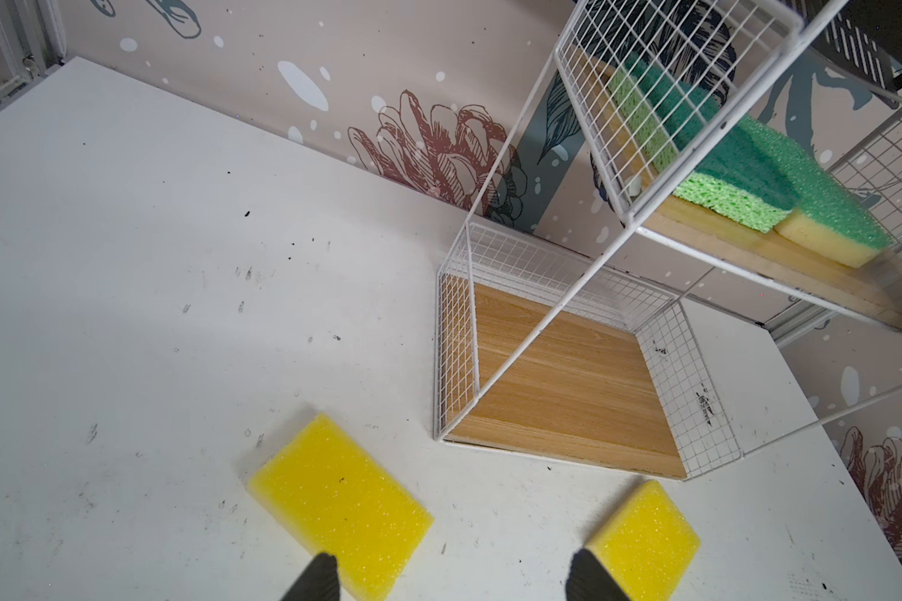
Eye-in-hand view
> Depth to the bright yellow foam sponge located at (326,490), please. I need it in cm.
27.5 cm.
